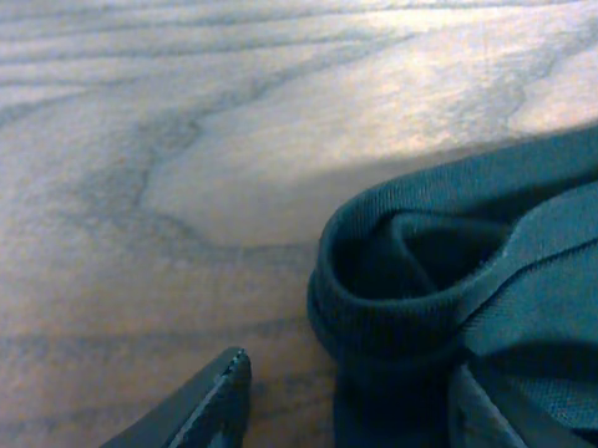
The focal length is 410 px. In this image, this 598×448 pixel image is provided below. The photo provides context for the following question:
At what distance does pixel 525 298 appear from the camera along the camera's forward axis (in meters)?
0.093

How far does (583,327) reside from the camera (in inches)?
3.73

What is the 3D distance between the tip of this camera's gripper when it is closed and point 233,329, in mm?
29

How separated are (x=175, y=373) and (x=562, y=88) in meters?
0.150

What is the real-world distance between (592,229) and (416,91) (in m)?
0.066

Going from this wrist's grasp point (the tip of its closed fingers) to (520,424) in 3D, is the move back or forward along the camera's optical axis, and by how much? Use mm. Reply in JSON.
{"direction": "back", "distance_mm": 38}

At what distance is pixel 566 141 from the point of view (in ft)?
0.356

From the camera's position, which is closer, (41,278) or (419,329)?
(419,329)

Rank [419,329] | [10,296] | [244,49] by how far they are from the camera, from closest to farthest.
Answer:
[419,329], [10,296], [244,49]

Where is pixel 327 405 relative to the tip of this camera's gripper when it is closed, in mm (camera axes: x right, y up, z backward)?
(-2, -12, -6)

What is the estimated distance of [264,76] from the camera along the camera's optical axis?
129 millimetres

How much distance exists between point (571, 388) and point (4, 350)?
0.136 meters

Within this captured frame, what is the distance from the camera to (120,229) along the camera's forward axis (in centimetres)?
11.4

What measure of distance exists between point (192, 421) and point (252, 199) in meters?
0.065

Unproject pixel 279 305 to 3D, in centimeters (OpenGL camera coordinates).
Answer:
(-0.5, -2.2, -10.8)

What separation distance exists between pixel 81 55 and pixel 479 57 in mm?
128

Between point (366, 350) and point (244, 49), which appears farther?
point (244, 49)

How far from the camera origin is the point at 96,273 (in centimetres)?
11.1

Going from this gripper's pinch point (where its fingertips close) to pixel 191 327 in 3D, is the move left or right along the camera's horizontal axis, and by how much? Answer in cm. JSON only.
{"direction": "left", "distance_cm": 3.6}

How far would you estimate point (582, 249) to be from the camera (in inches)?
3.78

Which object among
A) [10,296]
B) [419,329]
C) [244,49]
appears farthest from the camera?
[244,49]

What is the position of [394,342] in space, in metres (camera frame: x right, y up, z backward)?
(0.020, -0.025, -0.085)

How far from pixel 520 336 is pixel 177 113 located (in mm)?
113

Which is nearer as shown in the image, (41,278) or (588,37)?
(41,278)

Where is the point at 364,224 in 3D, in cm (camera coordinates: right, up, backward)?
(1.6, 0.0, -10.0)

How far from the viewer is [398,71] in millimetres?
131

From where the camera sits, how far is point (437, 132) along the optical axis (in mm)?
124
